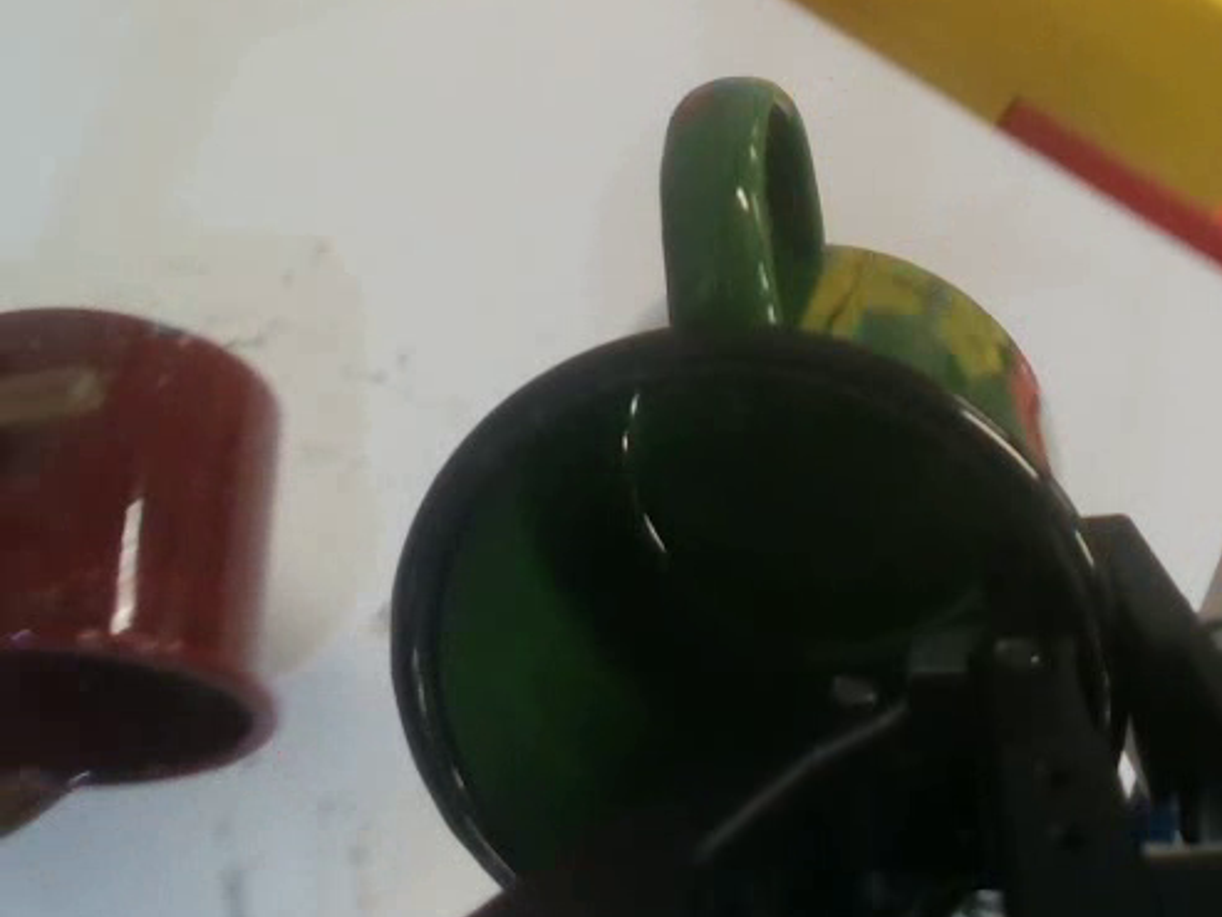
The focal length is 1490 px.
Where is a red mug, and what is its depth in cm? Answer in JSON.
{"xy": [135, 427], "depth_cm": 34.3}
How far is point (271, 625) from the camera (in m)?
0.444
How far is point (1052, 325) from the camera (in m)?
0.570
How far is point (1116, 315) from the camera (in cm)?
58.1
